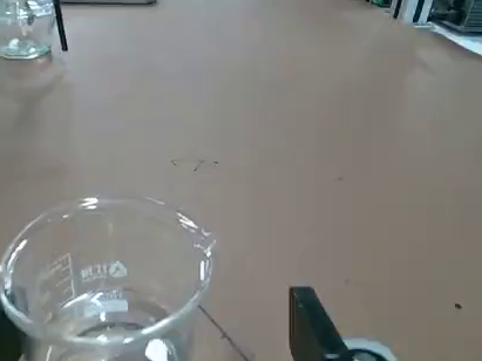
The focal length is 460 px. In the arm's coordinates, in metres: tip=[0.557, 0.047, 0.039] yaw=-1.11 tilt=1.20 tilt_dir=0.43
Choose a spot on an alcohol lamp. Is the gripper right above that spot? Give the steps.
Alcohol lamp: at (18, 22)
Where the gripper would land: (159, 289)
Offset right in the picture ≈ -0.152 m
Offset up in the picture ≈ 0.328 m
Picture right, in the arm's axes = (cos(yaw), sin(yaw)) = (cos(-1.11), sin(-1.11)) = (0.445, -0.896)
Picture up, in the arm's axes = (-sin(yaw), cos(yaw)) = (0.896, 0.445)
Move = offset right × picture right + offset up × picture up = -0.152 × (0.445, -0.896) + 0.328 × (0.896, 0.445) = (0.226, 0.282) m
Target = tip + move = (0.557, 0.047) + (0.226, 0.282) = (0.783, 0.329) m
Length of the move = √(0.226² + 0.282²) = 0.361 m
Lined up (within 0.02 m)? 0.361 ≥ 0.02, so no
